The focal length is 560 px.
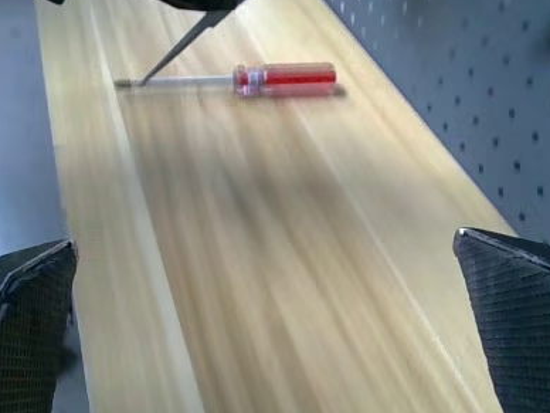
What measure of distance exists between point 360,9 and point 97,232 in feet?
1.123

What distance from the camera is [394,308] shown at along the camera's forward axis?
33.1 cm

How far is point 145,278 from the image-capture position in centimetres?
31.8

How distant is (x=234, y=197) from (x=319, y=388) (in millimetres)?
139

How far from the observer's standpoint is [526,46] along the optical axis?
362mm

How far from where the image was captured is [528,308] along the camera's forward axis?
8.4 cm

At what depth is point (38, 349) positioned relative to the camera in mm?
78

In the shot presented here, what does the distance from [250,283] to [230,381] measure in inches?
2.51

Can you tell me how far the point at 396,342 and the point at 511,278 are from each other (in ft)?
0.775

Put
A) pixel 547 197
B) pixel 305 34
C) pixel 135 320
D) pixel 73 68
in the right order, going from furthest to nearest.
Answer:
pixel 305 34 > pixel 73 68 > pixel 547 197 > pixel 135 320

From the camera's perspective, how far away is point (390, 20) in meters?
0.497

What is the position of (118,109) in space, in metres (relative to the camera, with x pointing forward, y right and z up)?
(0.417, -0.120, 0.074)

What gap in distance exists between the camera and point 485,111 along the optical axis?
0.410 meters

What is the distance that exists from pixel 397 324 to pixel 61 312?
260 mm

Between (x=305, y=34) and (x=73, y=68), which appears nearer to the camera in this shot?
(x=73, y=68)

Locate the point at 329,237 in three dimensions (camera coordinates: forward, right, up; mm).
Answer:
(361, 34, -20)

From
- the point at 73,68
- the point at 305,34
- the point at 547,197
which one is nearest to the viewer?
the point at 547,197

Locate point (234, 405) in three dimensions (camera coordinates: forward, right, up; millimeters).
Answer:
(273, -20, -98)

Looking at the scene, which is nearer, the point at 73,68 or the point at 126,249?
the point at 126,249

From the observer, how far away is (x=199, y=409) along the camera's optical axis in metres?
0.269

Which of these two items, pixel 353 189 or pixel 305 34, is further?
pixel 305 34

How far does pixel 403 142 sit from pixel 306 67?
0.104 m

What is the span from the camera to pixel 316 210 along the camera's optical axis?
1.236 ft
